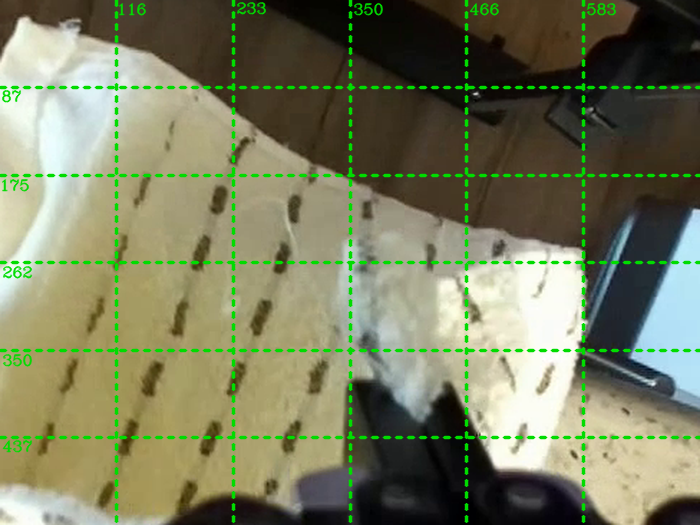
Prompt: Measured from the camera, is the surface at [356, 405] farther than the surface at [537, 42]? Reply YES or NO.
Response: NO

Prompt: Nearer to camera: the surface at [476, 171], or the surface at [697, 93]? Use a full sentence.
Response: Looking at the surface at [476, 171] and the surface at [697, 93], the camera sits closer to the surface at [697, 93].

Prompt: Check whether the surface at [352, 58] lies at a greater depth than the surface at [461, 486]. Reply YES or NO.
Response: YES

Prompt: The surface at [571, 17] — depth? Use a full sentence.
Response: The surface at [571, 17] has a depth from the camera of 1.29 meters.

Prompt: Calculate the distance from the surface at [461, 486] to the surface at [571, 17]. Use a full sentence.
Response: Between the surface at [461, 486] and the surface at [571, 17], the distance is 1.22 meters.

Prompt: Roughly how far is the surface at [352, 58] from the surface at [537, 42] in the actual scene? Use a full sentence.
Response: The vector from the surface at [352, 58] to the surface at [537, 42] has a length of 0.22 meters.

